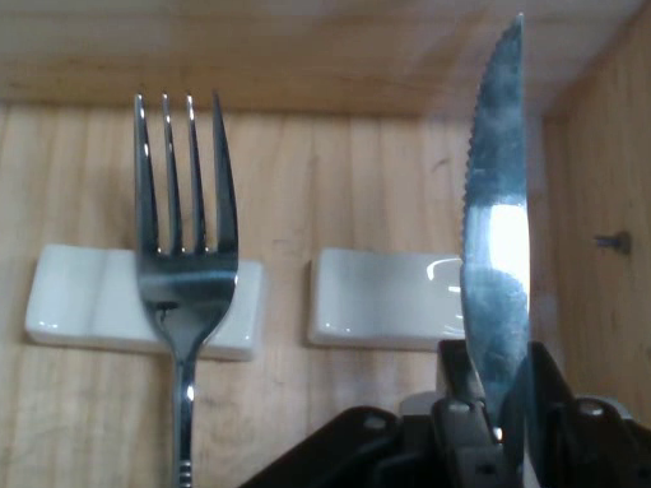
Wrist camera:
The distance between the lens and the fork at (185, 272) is 0.25 meters.
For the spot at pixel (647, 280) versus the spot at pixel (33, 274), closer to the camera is the spot at pixel (647, 280).
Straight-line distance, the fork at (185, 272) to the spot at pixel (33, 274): 0.06 meters.
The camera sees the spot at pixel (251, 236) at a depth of 0.28 meters.
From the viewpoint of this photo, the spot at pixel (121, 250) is 0.26 meters away.
